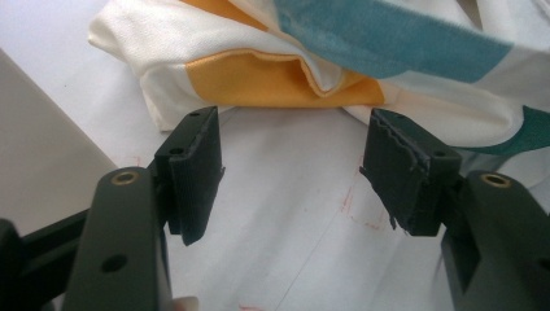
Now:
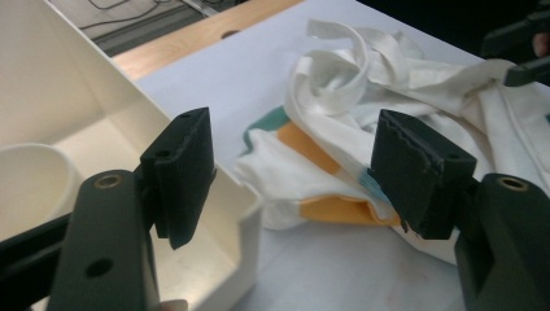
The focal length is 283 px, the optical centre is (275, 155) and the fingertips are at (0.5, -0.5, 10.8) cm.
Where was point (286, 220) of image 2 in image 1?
[180, 109]
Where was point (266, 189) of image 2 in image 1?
[130, 51]
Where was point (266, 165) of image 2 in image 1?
[126, 12]
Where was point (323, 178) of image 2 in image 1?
[222, 22]
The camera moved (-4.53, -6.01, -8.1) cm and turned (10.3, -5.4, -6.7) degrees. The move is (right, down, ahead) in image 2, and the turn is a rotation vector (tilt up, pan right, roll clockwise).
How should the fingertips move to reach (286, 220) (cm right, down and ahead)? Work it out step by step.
In image 1: (180, 109)
Lens distortion: small
Corrected for the turn = (180, 109) rotated by (-10.3, 5.4, 6.7) degrees = (213, 152)
Shift in x = 213 − 286 = -73 px
Pixels from centre = 213 − 275 = -62 px
Depth = (focal length × move right − pixels from centre × move ahead) / shift = (283 × (-4.53) − (-62) × (-8.1)) / (-73) = (-1281.99 − 502.2) / (-73) = -1784.19 / (-73) = 24.4 cm
Right of the camera = (x − centre x) × depth / focal length = (286 − 275) × 24.4 / 283 = 0.9 cm
Down from the camera = (y − centre y) × depth / focal length = (220 − 155) × 24.4 / 283 = 5.6 cm
From the fingertips = (right, down, depth) − fingertips = (0.9, 5.6, 24.4) − (0.5, -0.5, 10.8) = (0.4, 6.1, 13.6) cm
Would closing now pinch that exact spot? no
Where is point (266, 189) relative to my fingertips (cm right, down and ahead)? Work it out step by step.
In image 1: (130, 51)
Lens distortion: small
Corrected for the turn = (130, 51) rotated by (-10.3, 5.4, 6.7) degrees = (177, 95)
Shift in y = 95 − 189 = -94 px
Pixels from centre = 95 − 155 = -60 px
Depth = (focal length × move down − pixels from centre × move ahead) / shift = (283 × (-6.01) − (-60) × (-8.1)) / (-94) = (-1700.83 − 486) / (-94) = -2186.83 / (-94) = 23.3 cm
Right of the camera = (x − centre x) × depth / focal length = (266 − 275) × 23.3 / 283 = -0.7 cm
Down from the camera = (y − centre y) × depth / focal length = (189 − 155) × 23.3 / 283 = 2.8 cm
From the fingertips = (right, down, depth) − fingertips = (-0.7, 2.8, 23.3) − (0.5, -0.5, 10.8) = (-1.2, 3.3, 12.5) cm
Would closing now pinch that exact spot? no
